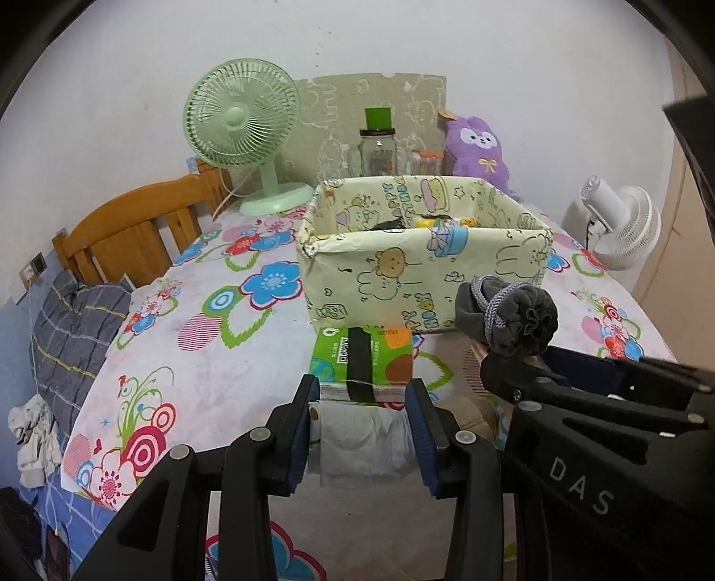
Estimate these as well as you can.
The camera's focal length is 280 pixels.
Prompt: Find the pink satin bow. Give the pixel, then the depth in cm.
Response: Not in frame

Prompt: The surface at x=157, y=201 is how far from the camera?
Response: About 58.4 centimeters

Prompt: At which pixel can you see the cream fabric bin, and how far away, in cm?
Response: x=425, y=263, 18.0 centimeters

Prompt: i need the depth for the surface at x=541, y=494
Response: About 4.3 centimeters

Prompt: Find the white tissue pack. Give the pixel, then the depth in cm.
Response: x=362, y=439, 9.1 centimeters

